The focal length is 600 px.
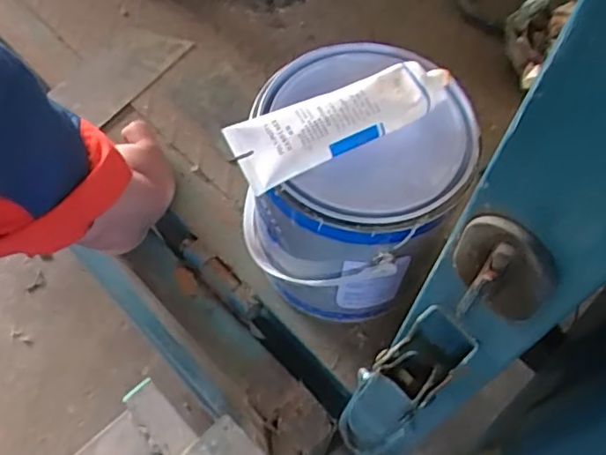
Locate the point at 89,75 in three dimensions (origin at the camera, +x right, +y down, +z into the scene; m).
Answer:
(-0.232, -0.165, 0.647)

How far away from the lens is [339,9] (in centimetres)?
68.2

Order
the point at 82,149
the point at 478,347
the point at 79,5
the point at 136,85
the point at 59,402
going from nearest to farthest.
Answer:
the point at 478,347 < the point at 82,149 < the point at 136,85 < the point at 79,5 < the point at 59,402

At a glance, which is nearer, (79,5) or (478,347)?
(478,347)

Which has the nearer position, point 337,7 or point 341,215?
point 341,215

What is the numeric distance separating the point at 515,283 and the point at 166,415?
367mm

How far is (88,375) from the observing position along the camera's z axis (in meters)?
1.213

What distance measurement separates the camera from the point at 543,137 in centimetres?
17.7

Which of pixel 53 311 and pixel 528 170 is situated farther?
pixel 53 311

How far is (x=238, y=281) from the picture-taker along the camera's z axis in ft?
1.724

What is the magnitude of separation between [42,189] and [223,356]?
0.204 m

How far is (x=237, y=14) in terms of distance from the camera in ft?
2.234

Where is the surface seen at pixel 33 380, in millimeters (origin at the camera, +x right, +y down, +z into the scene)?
(-545, 310, 1210)

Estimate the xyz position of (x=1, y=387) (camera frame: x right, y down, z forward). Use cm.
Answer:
(-60.9, 32.3, 120.5)

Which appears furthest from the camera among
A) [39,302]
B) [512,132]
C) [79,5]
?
[39,302]

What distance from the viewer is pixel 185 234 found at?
54.7cm

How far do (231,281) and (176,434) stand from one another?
133mm

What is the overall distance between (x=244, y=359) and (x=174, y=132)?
0.798 feet

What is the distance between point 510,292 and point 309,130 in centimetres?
19.5

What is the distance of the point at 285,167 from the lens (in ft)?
1.209

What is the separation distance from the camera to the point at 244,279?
52.4 cm

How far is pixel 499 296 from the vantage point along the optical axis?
21.9 centimetres

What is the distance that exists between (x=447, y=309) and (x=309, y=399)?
0.249 metres
